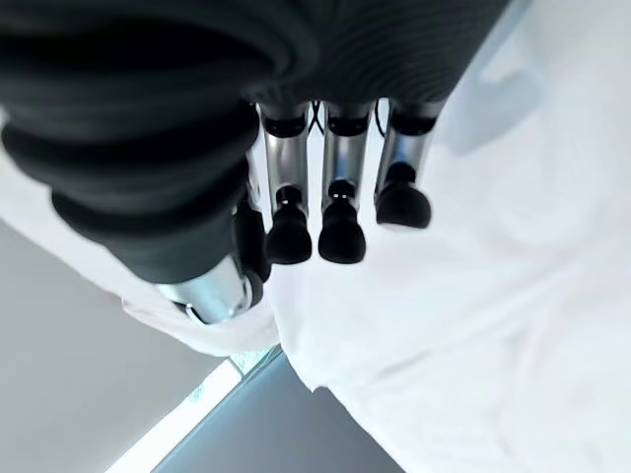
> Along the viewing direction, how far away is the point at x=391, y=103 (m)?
0.104 m
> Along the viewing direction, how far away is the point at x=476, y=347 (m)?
0.288 m
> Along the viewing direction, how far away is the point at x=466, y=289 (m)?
0.250 m
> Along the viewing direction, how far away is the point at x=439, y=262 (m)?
0.246 m
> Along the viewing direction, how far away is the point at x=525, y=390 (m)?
0.291 m
